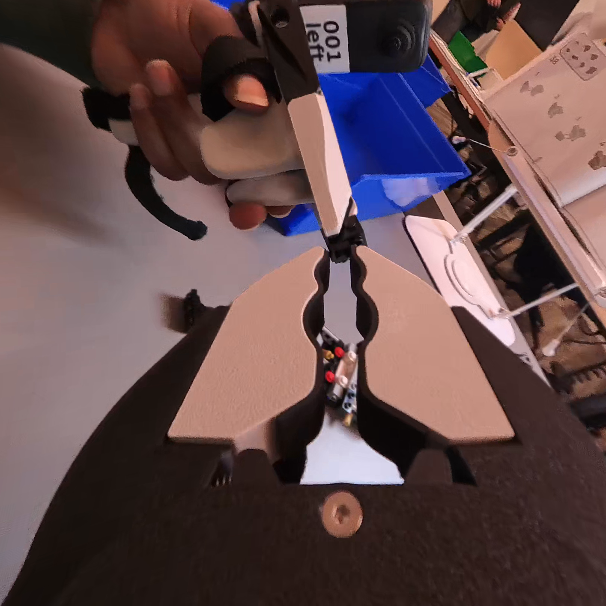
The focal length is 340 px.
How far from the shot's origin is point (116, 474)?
0.065m

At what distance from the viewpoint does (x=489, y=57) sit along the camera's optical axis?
67.39 inches

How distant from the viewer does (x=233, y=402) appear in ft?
0.243

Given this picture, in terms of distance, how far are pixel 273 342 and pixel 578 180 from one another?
413mm

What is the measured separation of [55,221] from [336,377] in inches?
7.98

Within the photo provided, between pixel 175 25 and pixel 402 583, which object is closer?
pixel 402 583

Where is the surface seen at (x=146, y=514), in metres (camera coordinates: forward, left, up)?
(0.059, 0.023, -0.032)

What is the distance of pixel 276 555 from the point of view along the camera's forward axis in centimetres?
5.0

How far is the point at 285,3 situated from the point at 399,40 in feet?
0.299

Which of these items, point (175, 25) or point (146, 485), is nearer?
point (146, 485)

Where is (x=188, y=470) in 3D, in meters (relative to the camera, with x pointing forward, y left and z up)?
(0.064, 0.019, -0.028)

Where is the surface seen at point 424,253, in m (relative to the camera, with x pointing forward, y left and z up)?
(0.462, -0.173, 0.072)

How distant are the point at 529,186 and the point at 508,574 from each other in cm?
43.0

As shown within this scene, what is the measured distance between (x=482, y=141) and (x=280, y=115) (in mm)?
1868

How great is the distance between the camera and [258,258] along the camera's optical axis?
11.48 inches

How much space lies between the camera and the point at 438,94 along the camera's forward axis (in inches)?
25.79

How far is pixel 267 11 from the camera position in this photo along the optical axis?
13.5 centimetres

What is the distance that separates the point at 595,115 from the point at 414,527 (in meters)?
0.469

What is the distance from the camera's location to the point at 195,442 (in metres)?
0.068

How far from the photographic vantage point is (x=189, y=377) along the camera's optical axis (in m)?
0.080

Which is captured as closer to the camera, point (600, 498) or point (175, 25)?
point (600, 498)
